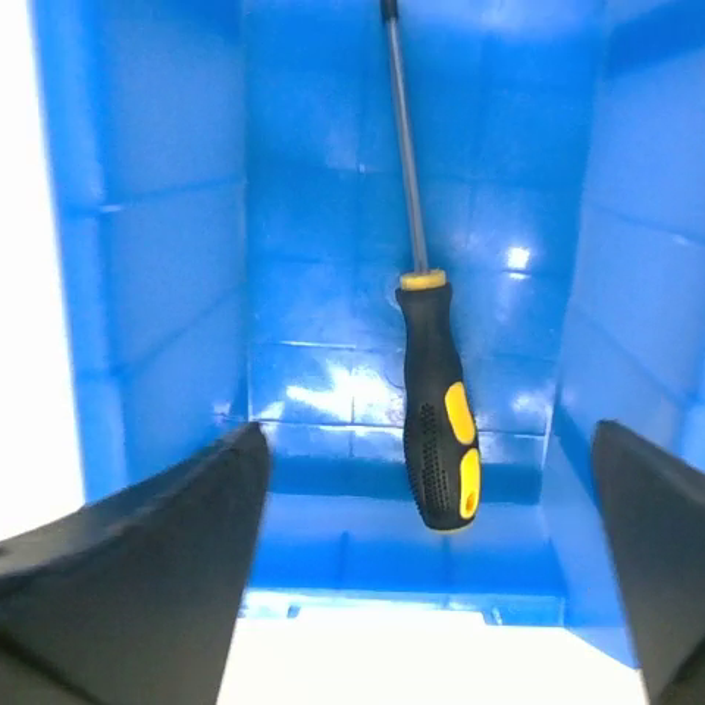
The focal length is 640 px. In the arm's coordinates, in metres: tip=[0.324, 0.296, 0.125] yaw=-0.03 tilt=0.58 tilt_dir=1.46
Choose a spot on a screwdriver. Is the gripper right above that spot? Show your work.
Screwdriver: at (438, 401)
Going straight down, the gripper lands at: (422, 335)
Offset right in the image: about 0.006 m
Offset up in the image: about -0.024 m
Image right, in the arm's axes = (cos(yaw), sin(yaw)) = (cos(-0.03), sin(-0.03)) = (1.000, -0.030)
Image up, in the arm's axes = (-sin(yaw), cos(yaw)) = (0.030, 1.000)
Move = offset right * image right + offset up * image up = 0.006 * (1.000, -0.030) + (-0.024) * (0.030, 1.000) = (0.005, -0.024) m
Target = tip + move = (0.324, 0.296) + (0.005, -0.024) = (0.329, 0.272) m
Distance to move = sqrt(0.005^2 + (-0.024)^2) = 0.025 m
Lined up (within 0.02 m)? 0.025 >= 0.02, so no
